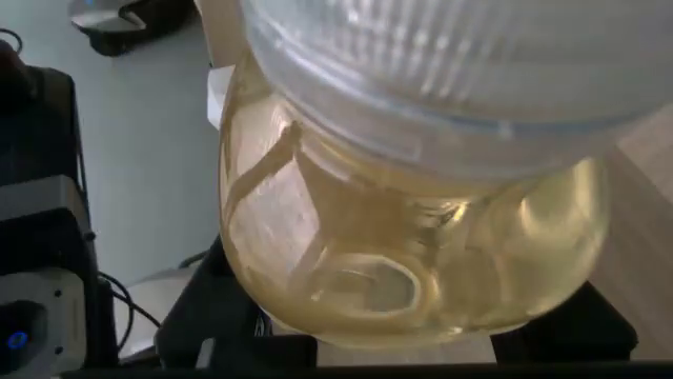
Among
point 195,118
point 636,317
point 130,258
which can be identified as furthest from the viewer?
point 195,118

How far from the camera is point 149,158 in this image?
1451mm

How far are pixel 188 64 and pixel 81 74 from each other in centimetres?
56.4

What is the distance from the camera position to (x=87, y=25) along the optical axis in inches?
60.24

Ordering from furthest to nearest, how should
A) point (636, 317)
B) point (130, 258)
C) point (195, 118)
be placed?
point (195, 118)
point (130, 258)
point (636, 317)

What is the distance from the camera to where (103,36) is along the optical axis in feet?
5.19

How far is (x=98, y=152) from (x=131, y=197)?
0.32 meters

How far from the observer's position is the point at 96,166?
1454 mm

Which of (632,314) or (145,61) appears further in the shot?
(145,61)

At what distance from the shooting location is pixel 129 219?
4.337 feet

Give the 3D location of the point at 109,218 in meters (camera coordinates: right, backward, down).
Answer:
(-0.884, -1.332, 0.122)

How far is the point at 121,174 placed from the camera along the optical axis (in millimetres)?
1425

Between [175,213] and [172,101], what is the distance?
0.59 m

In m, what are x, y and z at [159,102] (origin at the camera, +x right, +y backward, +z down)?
(-0.828, -1.600, -0.396)

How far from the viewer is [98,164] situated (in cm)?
145.9

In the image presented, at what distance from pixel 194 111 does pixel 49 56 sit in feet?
3.27

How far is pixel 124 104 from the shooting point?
161.1 cm

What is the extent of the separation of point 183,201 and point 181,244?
18.0 cm

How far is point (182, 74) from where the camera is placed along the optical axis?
5.497 feet

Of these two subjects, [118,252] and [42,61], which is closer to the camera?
[118,252]

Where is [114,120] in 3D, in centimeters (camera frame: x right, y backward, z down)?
(-102.3, -157.1, -30.7)

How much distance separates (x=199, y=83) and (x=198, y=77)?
4.4 cm

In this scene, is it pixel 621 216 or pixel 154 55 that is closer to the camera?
pixel 621 216
